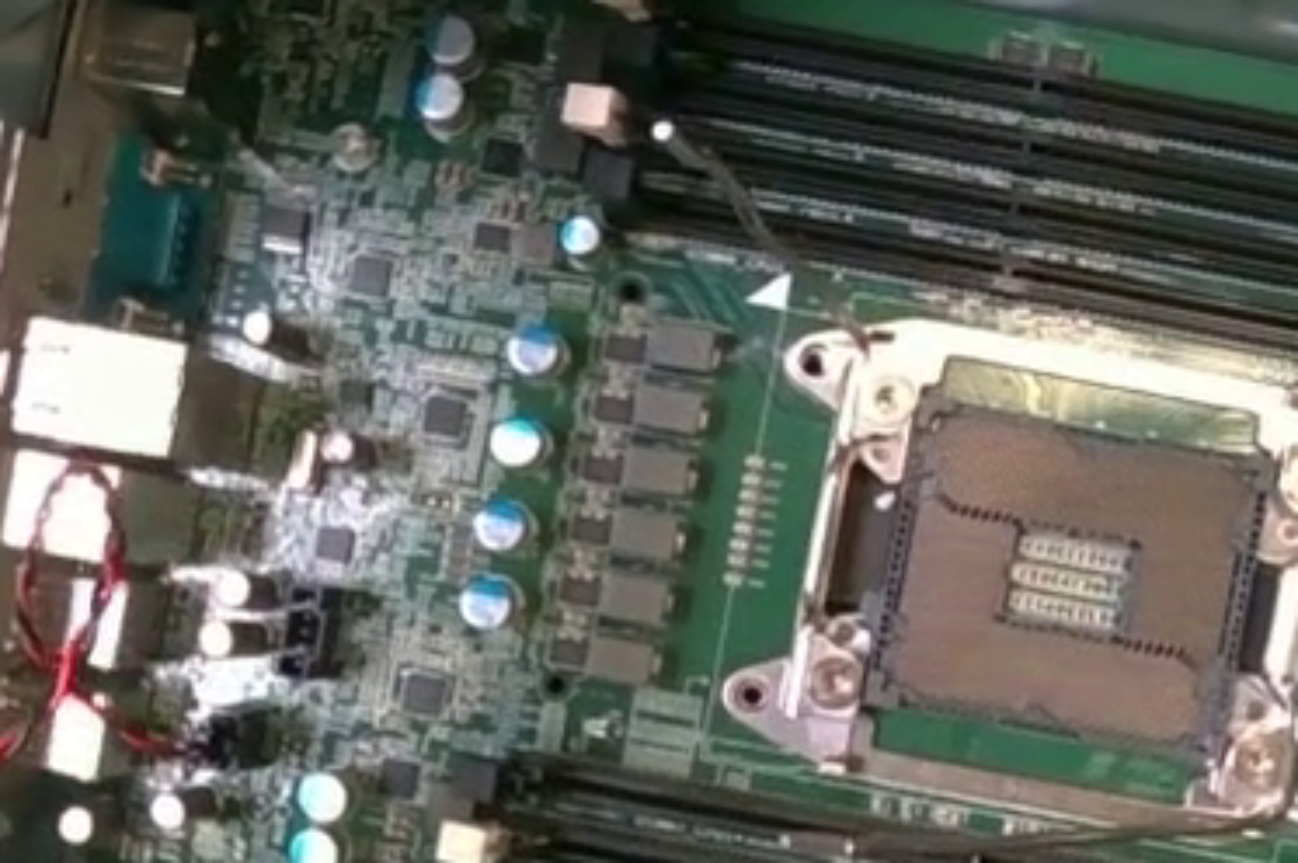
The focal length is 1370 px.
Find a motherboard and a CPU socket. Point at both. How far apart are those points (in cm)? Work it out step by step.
Motherboard: at (1146, 593), depth: about 22.6 cm
CPU socket: at (1083, 548), depth: about 22.7 cm
Offset across the image: about 1.3 cm
Depth offset = 22.7 - 22.6 = 0.1 cm
Total distance = sqrt(offset across the image^2 + depth offset^2) = sqrt(1.3^2 + 0.1^2) = 1.3 cm
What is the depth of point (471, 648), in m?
0.230
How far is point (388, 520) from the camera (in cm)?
23.0
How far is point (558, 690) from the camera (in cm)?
22.9
